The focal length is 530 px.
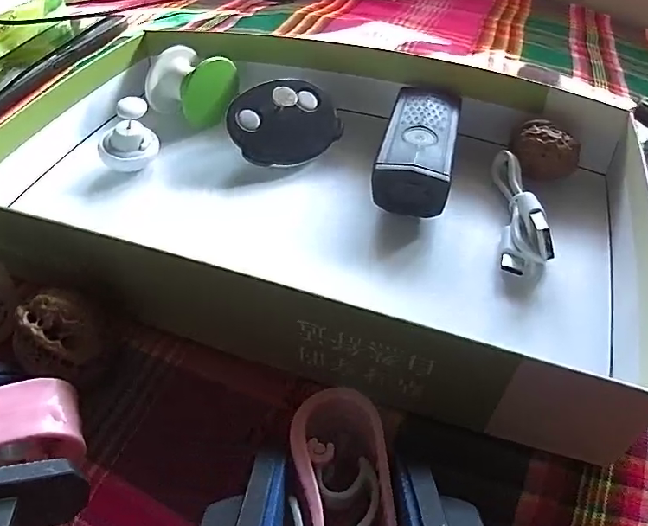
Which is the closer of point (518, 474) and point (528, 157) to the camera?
point (518, 474)

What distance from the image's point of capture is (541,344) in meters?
0.15

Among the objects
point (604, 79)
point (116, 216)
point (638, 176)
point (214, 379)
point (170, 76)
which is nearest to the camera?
point (214, 379)

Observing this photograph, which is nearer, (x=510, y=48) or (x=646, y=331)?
(x=646, y=331)

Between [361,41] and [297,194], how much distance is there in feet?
0.54

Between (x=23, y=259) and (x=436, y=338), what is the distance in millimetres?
135

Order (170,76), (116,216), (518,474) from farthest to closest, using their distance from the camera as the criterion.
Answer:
(170,76) → (116,216) → (518,474)

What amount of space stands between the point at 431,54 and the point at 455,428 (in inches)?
9.50

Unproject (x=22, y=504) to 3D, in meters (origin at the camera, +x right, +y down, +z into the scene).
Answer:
(-0.068, 0.052, 0.096)

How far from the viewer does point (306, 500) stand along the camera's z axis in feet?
0.34

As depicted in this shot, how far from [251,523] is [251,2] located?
41.2cm

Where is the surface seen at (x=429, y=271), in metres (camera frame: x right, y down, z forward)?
(0.035, 0.002, 0.173)

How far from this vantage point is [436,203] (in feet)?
0.59

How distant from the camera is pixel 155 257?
130 mm

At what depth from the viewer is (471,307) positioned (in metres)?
0.16

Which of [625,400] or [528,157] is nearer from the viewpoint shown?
[625,400]

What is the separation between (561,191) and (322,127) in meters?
0.10

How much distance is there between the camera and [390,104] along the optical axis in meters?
0.23

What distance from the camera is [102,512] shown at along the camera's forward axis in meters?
0.12

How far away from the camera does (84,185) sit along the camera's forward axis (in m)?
0.21

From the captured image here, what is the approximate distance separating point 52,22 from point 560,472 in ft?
1.46

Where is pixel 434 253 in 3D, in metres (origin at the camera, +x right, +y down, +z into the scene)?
(0.037, -0.004, 0.179)

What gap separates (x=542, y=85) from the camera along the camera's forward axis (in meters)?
0.20
